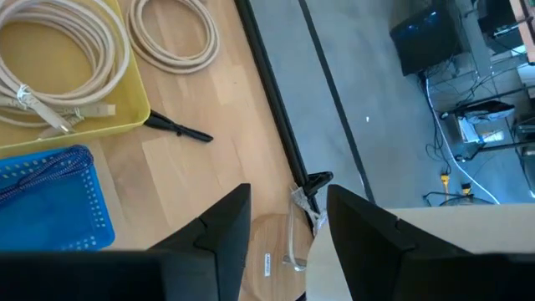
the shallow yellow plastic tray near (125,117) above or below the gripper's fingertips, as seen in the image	Above.
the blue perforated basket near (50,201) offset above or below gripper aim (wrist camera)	Down 11 centimetres.
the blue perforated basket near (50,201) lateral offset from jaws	Left 26 centimetres.
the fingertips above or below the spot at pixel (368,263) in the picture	Above.
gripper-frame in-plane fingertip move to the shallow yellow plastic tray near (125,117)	Left 20 centimetres and down 3 centimetres.
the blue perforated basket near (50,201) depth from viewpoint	31 centimetres.
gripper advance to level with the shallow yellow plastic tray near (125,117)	26 centimetres.
